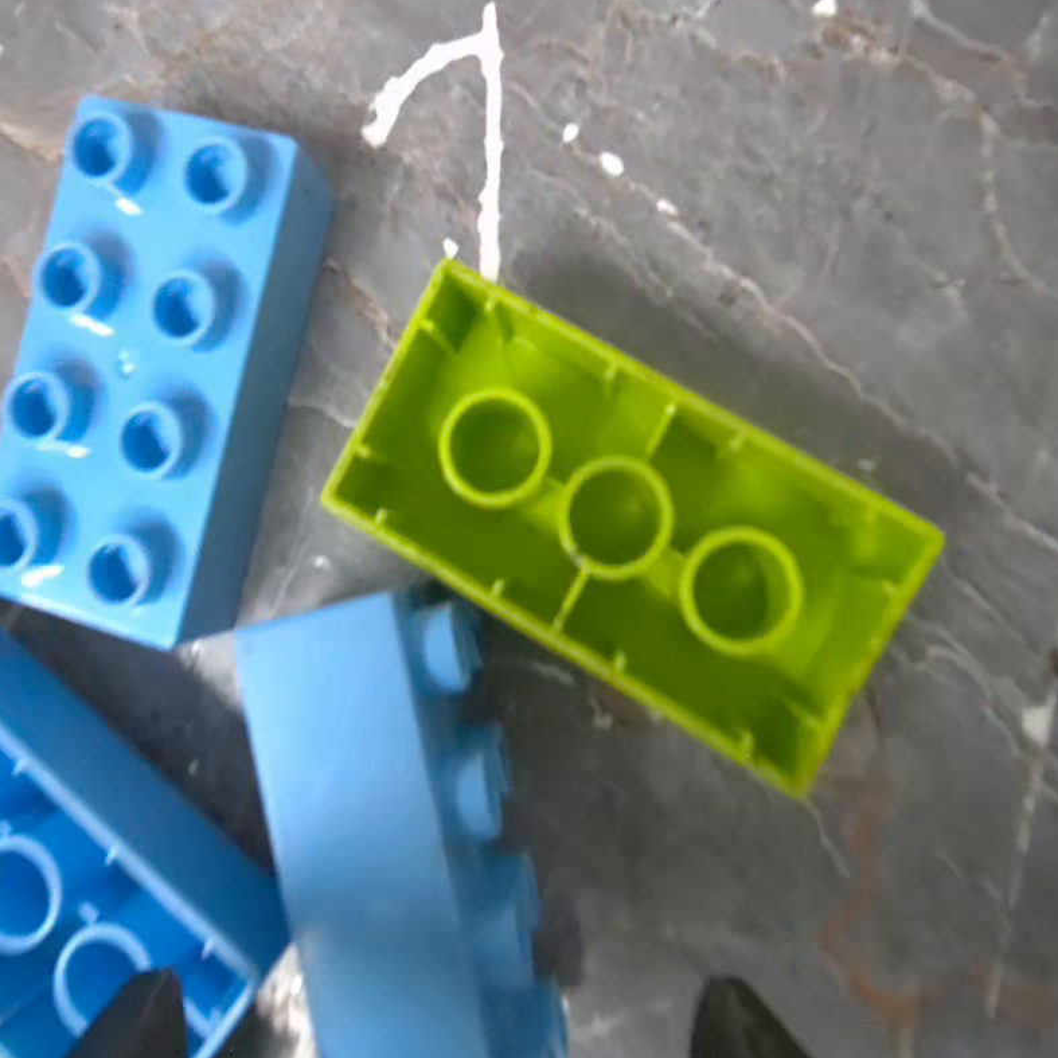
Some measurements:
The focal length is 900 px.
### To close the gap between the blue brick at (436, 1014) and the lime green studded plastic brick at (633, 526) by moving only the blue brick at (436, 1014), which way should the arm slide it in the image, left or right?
Right

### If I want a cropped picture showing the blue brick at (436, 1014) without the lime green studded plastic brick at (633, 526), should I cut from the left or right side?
Right

